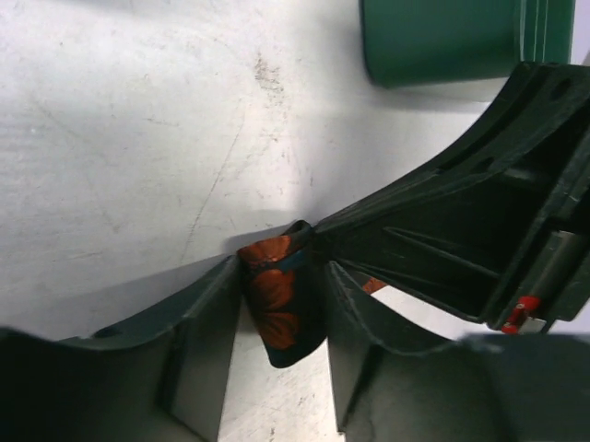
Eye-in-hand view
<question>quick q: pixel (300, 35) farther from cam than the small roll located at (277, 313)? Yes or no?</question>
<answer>Yes.</answer>
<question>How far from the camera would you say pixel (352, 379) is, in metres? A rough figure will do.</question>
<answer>0.07 m.</answer>
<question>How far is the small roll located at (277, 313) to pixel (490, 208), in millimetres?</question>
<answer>94 mm.</answer>
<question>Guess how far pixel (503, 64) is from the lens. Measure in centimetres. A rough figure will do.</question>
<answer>17 cm.</answer>
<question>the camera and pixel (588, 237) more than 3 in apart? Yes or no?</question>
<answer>Yes.</answer>
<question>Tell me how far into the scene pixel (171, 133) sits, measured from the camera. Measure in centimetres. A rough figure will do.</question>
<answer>13 cm.</answer>
